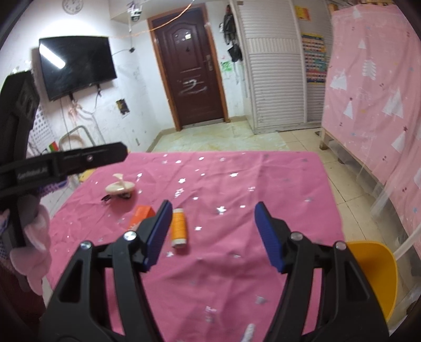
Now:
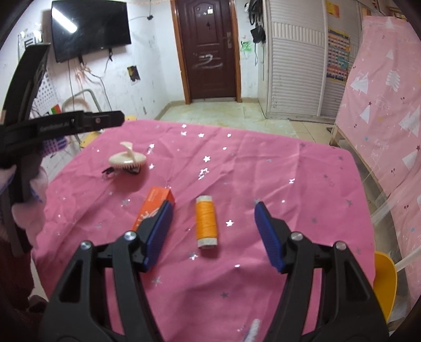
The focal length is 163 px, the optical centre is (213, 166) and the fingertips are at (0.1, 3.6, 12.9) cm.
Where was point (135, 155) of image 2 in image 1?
[125, 183]
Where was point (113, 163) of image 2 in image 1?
[109, 191]
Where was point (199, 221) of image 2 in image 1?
[173, 227]
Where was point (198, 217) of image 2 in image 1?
[173, 224]
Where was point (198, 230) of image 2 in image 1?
[172, 234]
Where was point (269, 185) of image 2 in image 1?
[231, 194]
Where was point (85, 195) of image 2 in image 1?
[89, 218]
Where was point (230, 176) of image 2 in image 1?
[200, 192]
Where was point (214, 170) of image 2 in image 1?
[187, 189]
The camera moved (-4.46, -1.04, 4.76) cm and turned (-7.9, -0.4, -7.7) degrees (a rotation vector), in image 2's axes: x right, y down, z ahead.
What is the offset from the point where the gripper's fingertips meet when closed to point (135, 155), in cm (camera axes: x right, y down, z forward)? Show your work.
In image 1: (125, 183)
Lens distortion: too large to triangulate
Estimated depth: about 21.7 cm
Right of the camera: about -11.5 cm
Down from the camera: about -1.6 cm
From the fingertips = (right, down, depth) - fingertips = (-11.5, -1.6, 21.7) - (0.1, 3.6, 12.9) = (-11.6, -5.2, 8.8) cm
Between the fingers? no
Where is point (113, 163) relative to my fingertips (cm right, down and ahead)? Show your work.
In image 1: (109, 191)
Lens distortion: too large to triangulate
Estimated depth: about 20.4 cm
Right of the camera: about -14.7 cm
Down from the camera: about -0.4 cm
From the fingertips = (right, down, depth) - fingertips = (-14.7, -0.4, 20.4) - (0.1, 3.6, 12.9) = (-14.8, -4.0, 7.5) cm
Between the fingers? no
